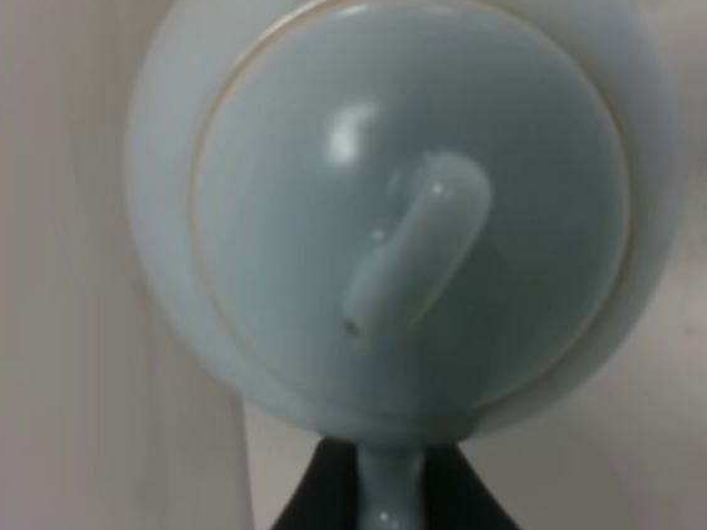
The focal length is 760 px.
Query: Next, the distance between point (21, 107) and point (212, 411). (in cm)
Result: ~13.3 cm
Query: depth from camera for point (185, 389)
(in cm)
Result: ~29.6 cm
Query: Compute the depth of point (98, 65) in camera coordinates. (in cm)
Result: ~29.6 cm
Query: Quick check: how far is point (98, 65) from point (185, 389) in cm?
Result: ~12.8 cm
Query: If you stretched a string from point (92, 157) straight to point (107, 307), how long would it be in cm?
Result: ~5.7 cm
